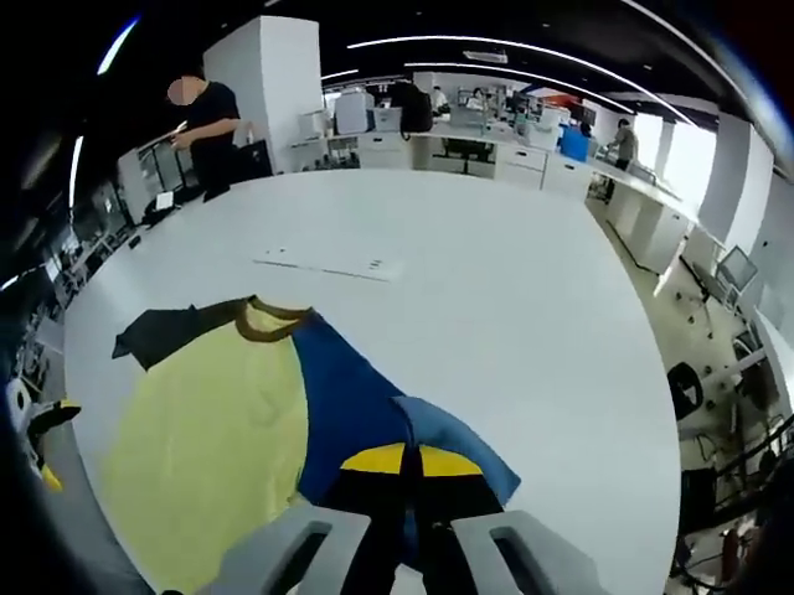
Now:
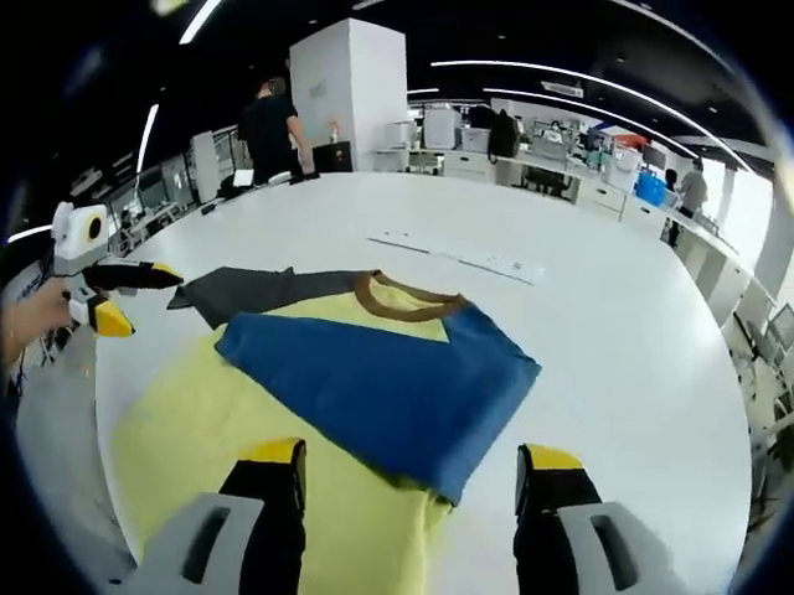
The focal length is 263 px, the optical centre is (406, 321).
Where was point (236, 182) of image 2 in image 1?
[158, 206]
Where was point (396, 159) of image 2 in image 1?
[314, 148]
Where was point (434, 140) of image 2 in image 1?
[347, 126]
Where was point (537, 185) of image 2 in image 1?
[459, 153]
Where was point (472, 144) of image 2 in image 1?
[384, 124]
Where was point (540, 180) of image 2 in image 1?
[461, 149]
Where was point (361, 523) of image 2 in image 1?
[246, 502]
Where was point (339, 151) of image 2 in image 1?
[255, 152]
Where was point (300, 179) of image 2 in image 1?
[213, 194]
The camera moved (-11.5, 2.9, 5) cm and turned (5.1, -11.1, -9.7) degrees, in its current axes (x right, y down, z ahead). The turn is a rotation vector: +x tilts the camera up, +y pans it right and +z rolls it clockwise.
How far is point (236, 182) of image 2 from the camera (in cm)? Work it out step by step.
In image 1: (158, 206)
Lens distortion: too large to triangulate
Depth by eye: about 104.0 cm
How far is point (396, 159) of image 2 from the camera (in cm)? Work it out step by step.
In image 1: (314, 148)
Lens distortion: too large to triangulate
Depth by eye: about 242.5 cm
